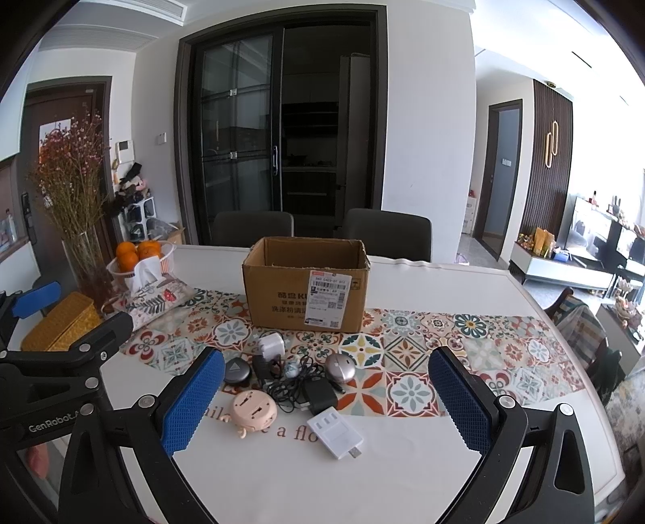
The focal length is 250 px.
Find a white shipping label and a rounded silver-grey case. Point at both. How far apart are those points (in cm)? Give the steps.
White shipping label: pixel (328, 300), depth: about 47.1 cm
Rounded silver-grey case: pixel (340, 367), depth: about 39.9 cm
Gap in the image plane: about 11.0 cm
Depth gap = 47.1 - 39.9 = 7.2 cm
Total distance = sqrt(gap in the image plane^2 + depth gap^2) = sqrt(11.0^2 + 7.2^2) = 13.1 cm
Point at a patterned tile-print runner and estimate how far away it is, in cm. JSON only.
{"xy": [464, 343], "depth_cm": 47.7}
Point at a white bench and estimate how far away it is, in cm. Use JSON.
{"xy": [403, 476], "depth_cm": 24.9}
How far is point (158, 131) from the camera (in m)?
1.427
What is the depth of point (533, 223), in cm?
202.9
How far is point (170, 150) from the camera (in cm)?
151.1
